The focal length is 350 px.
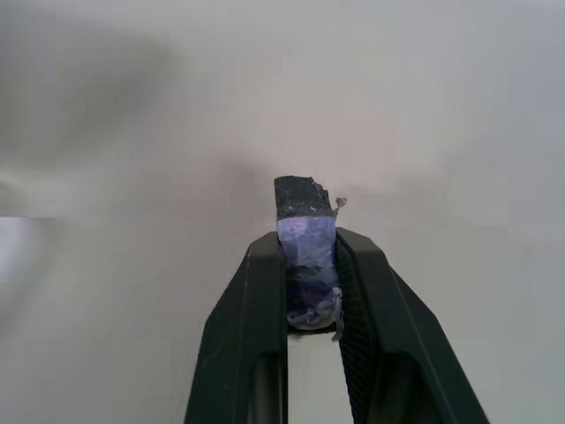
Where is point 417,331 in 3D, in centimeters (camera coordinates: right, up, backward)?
(2.5, -2.1, -6.1)

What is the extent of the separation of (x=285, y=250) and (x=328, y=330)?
0.85 inches

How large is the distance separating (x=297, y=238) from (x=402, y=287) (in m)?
0.028

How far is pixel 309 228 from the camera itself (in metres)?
0.087

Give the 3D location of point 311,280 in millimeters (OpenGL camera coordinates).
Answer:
(8, -16, -83)

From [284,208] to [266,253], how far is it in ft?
0.057

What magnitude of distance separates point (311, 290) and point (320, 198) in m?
0.026

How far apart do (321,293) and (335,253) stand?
0.011m

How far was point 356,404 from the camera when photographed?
7.1 centimetres

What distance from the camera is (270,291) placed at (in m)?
0.067

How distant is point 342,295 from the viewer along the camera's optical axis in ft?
0.260

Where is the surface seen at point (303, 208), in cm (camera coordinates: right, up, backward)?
(0.6, 0.1, -9.1)

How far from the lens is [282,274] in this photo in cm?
7.1

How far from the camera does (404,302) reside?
0.214 ft

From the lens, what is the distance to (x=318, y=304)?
8.1cm

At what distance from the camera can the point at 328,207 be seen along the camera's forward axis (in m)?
0.093

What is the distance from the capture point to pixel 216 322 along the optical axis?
64mm
